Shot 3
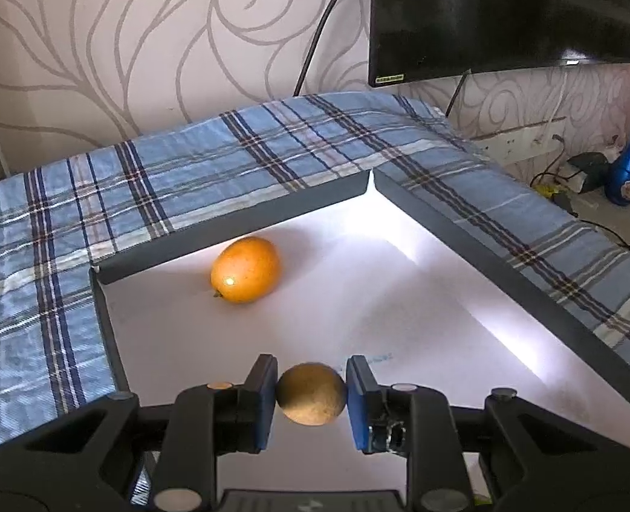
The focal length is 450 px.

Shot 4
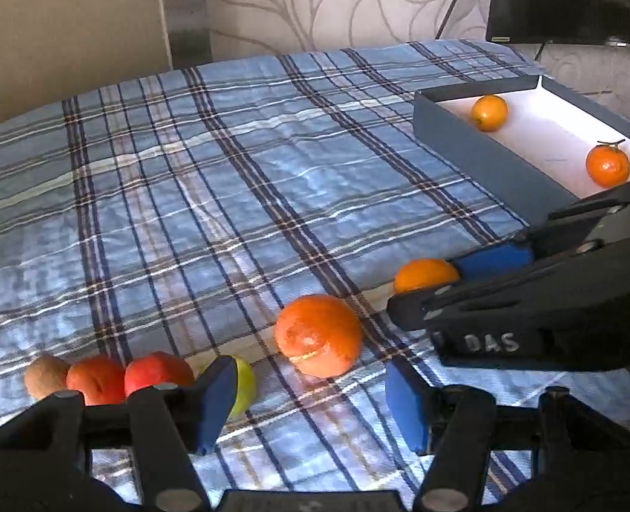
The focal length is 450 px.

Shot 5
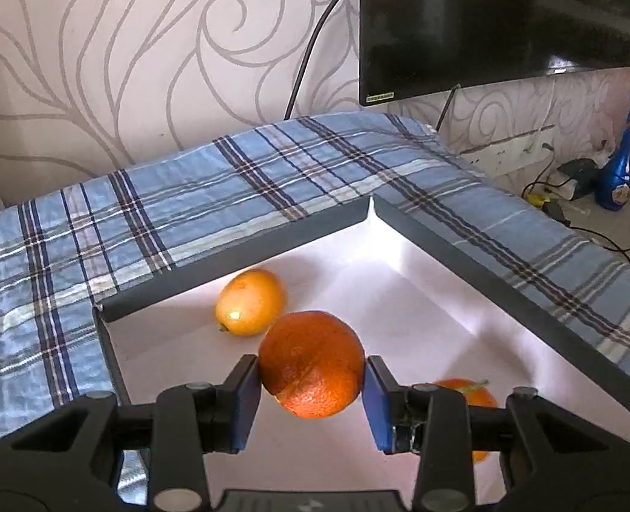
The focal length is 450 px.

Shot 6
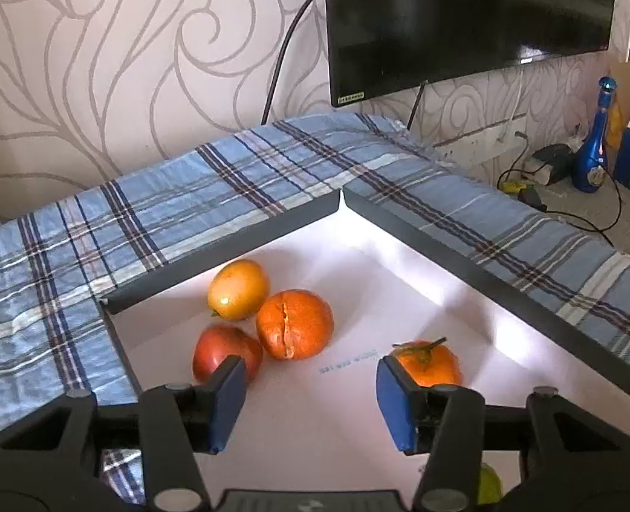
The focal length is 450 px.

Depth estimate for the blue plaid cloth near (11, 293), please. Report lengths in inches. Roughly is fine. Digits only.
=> 12
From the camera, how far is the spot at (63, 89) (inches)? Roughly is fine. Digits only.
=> 17
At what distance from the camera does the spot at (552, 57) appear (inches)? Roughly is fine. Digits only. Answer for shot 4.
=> 33
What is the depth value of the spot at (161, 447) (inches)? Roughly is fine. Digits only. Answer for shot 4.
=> 3
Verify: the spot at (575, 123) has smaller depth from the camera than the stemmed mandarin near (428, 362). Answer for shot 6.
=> no
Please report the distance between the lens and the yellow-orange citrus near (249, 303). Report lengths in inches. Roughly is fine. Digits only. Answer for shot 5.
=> 9
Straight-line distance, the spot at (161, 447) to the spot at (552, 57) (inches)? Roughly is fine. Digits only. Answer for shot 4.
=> 42
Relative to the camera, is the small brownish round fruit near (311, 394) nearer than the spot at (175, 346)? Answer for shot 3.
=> yes
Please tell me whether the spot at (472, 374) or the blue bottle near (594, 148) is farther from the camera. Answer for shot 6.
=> blue bottle near (594, 148)
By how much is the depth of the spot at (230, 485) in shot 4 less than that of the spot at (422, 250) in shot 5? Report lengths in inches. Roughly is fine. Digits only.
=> 3
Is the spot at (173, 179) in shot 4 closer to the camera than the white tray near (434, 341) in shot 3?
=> no
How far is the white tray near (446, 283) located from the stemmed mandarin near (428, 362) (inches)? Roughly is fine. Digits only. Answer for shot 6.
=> 3
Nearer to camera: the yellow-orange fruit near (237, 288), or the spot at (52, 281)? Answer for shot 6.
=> yellow-orange fruit near (237, 288)
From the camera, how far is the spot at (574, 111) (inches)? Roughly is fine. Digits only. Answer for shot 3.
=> 36
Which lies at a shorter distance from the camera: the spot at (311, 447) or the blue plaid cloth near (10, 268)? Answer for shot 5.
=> spot at (311, 447)
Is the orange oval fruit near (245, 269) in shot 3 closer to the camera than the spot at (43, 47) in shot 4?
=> yes
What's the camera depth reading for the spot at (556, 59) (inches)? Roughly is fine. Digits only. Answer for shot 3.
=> 26
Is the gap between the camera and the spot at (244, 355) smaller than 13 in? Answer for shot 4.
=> yes
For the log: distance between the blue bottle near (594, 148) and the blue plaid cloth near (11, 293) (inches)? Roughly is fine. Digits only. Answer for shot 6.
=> 47
